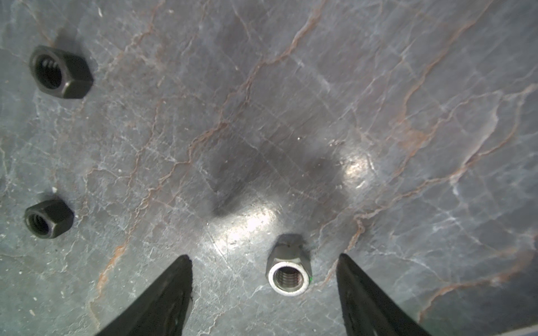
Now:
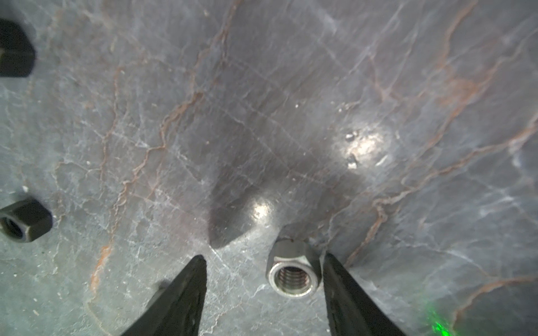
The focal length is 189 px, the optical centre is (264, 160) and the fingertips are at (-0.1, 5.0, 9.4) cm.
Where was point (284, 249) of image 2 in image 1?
[282, 253]
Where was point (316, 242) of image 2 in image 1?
[308, 248]
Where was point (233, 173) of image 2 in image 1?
[245, 187]
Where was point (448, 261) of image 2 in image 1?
[412, 268]
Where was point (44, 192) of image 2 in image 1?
[72, 193]
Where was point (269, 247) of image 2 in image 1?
[269, 251]
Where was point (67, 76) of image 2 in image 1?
[116, 101]
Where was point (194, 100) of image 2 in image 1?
[220, 128]
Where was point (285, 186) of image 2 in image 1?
[286, 199]
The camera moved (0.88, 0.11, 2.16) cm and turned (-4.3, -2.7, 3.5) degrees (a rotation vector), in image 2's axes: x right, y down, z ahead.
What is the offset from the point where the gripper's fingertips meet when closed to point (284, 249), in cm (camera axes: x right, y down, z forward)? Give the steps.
Match in image 1: (282, 253)
Lens distortion: small, but non-square pixels can throw off triangulation
Depth ≈ 8.9 cm
Right of the camera ≈ 0.9 cm
Down from the camera ≈ 3.9 cm
From the fingertips = (right, down, depth) - fingertips = (0.9, 3.9, 8.9) - (-0.1, 5.0, 9.4) = (1.0, -1.1, -0.5) cm
Between the fingers? maybe
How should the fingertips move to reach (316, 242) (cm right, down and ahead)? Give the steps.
Match in image 1: (308, 248)
Lens distortion: small
Without the rotation = (308, 248) rotated by (4.3, 2.7, -3.5) degrees = (321, 229)
Shift in y = 229 - 242 = -13 px
Pixels from centre = 229 - 160 = 69 px
Depth = (focal length · move down - pixels from centre · move ahead) / shift = (189 · 0.11 - 69 · 2.16) / (-13) = (20.79 - 149.04) / (-13) = -128.25 / (-13) = 9.9 cm
Right of the camera ≈ 2.7 cm
Down from the camera ≈ 4.0 cm
From the fingertips = (right, down, depth) - fingertips = (2.7, 4.0, 9.9) - (-0.1, 5.0, 9.4) = (2.8, -1.0, 0.5) cm
Between the fingers? maybe
